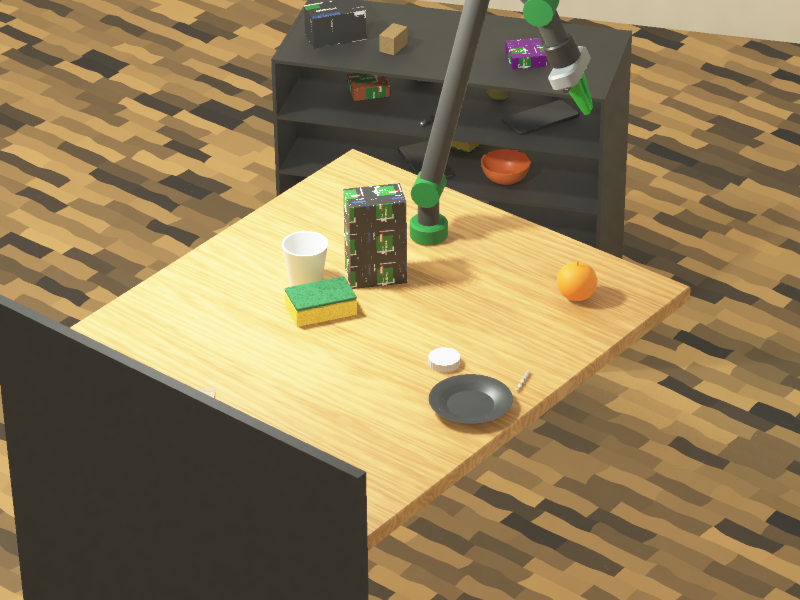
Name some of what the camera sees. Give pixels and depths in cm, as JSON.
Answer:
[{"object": "cup", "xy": [305, 257], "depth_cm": 490.0}, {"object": "sponge", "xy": [320, 301], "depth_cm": 485.9}]

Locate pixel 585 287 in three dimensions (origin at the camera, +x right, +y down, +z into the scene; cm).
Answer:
(32.3, -2.2, 488.6)

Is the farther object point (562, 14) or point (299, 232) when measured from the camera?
point (562, 14)

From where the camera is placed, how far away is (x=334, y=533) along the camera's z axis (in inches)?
172.27

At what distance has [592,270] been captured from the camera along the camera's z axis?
4.90 meters

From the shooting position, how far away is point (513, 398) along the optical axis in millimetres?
4683

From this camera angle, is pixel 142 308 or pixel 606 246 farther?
pixel 606 246

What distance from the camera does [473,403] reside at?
4665 mm

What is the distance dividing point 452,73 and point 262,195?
210.2cm

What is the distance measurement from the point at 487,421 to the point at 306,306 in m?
0.43

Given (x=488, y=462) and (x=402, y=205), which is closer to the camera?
(x=402, y=205)

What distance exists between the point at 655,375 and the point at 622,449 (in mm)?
290

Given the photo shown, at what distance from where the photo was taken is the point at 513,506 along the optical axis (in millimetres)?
5891

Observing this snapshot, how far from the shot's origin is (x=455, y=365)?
15.577 ft

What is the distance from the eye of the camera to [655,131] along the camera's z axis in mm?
7177

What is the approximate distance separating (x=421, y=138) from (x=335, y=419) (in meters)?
1.78

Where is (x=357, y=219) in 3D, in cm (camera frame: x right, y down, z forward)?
(-7.4, -14.0, 488.2)

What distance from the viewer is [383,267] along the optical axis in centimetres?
494.8
